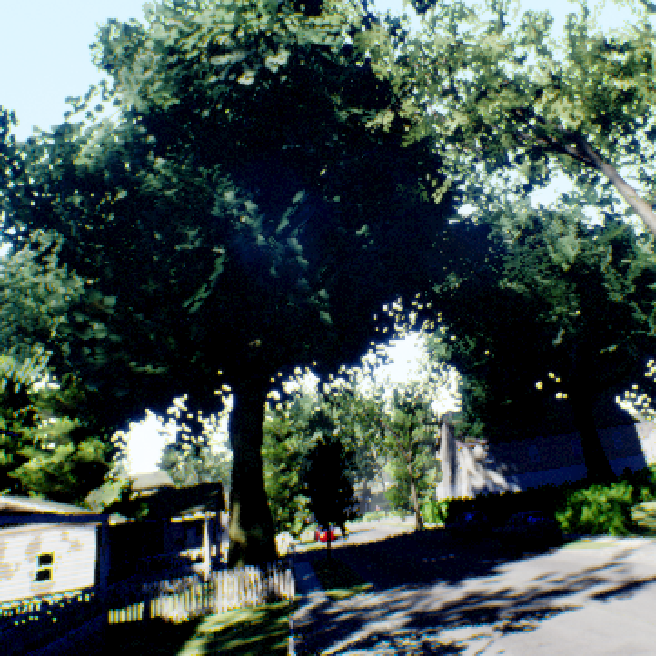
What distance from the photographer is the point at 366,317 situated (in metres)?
27.6

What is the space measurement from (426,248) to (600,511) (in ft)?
61.4

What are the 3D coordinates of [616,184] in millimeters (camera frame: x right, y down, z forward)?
(10581, -5318, 19896)

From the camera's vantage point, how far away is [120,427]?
1441 inches

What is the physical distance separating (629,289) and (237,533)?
35556 mm

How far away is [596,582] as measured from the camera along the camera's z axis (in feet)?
64.2

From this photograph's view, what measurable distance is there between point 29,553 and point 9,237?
21.8 meters

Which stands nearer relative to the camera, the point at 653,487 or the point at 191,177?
the point at 191,177

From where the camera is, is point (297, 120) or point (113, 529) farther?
point (113, 529)

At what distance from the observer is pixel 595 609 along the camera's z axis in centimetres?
1613

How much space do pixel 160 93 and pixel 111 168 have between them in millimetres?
3478

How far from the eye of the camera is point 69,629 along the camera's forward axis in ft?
67.5

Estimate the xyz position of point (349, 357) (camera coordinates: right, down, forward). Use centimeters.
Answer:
(106, 107, 2699)

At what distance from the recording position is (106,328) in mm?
27196

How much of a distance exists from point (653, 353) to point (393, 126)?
36057 mm

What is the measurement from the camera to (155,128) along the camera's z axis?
22.2 metres

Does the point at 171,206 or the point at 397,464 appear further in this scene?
the point at 397,464

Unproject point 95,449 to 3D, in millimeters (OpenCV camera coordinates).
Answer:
(-15802, 7789, 43475)

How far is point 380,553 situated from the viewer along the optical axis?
42.9 metres

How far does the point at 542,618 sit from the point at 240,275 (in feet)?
45.5

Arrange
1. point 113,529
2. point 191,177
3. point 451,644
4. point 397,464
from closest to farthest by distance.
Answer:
point 451,644, point 191,177, point 113,529, point 397,464

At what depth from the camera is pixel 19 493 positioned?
5364cm

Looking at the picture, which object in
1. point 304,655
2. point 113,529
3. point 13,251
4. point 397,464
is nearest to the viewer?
point 304,655
